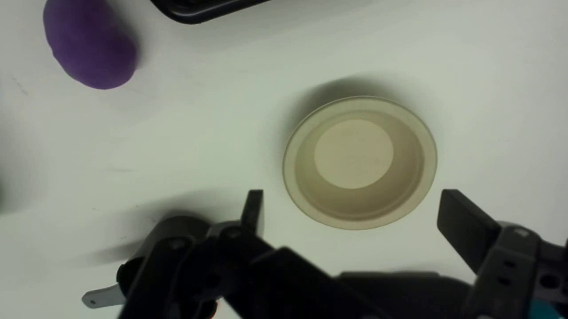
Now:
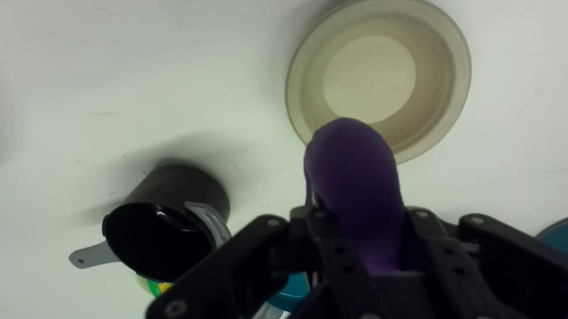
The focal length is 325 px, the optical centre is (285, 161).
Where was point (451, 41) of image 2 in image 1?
[420, 133]
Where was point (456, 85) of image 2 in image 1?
[425, 166]
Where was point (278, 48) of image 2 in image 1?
[277, 125]
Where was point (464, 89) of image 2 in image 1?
[432, 170]
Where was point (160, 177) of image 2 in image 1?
[169, 229]
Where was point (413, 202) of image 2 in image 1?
[393, 254]
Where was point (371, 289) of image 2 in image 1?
on the gripper
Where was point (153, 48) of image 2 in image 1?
[170, 120]
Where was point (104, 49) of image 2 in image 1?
[127, 120]
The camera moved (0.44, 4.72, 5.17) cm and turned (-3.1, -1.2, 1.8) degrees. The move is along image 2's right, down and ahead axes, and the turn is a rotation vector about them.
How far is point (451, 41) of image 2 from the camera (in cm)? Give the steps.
Match in image 1: (420, 133)
Lens distortion: small
Corrected for the turn = (420, 133) rotated by (3.1, 1.2, -1.8) degrees = (428, 110)
Disparity in y = 110 - 41 = 69 px
Pixels from centre = 110 - 161 = -51 px
Depth = (focal length * move down - pixels from centre * move ahead) / disparity = (325 * 4.72 - (-51) * 5.17) / 69 = (1534 - (-263.67)) / 69 = 1797.67 / 69 = 26.1 cm
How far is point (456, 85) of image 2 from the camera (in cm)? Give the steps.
Match in image 1: (425, 166)
Lens distortion: small
Corrected for the turn = (425, 166) rotated by (3.1, 1.2, -1.8) degrees = (433, 144)
Disparity in y = 144 - 85 = 59 px
Pixels from centre = 144 - 161 = -17 px
Depth = (focal length * move down - pixels from centre * move ahead) / disparity = (325 * 4.72 - (-17) * 5.17) / 59 = (1534 - (-87.89)) / 59 = 1621.89 / 59 = 27.5 cm
